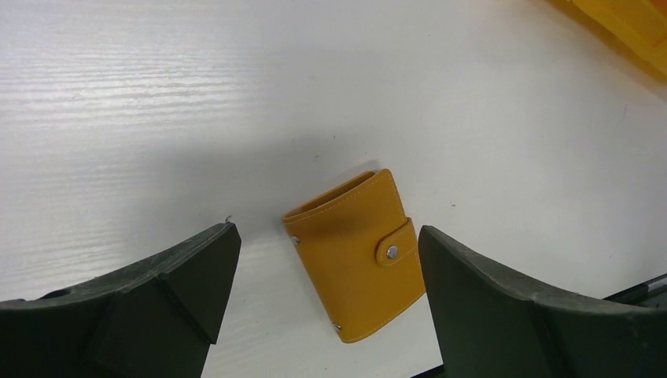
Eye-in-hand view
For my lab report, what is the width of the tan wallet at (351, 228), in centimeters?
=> 7.9 centimeters
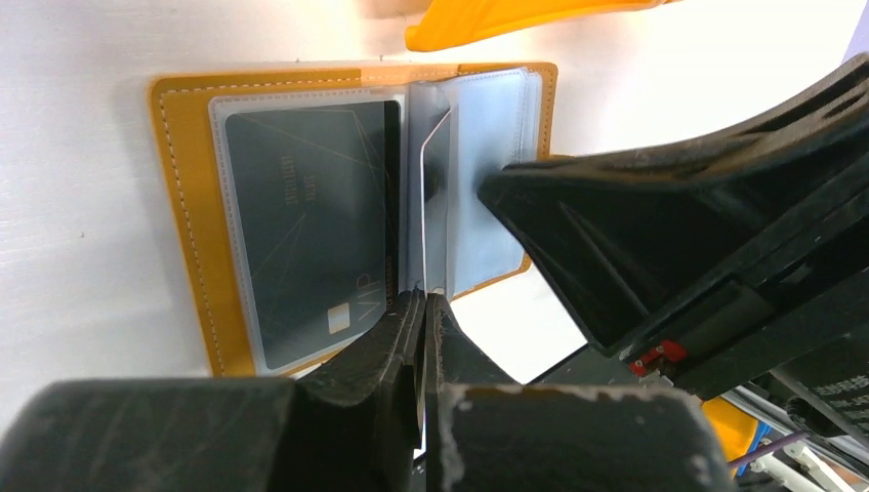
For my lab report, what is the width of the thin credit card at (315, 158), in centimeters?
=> 5.3 centimeters
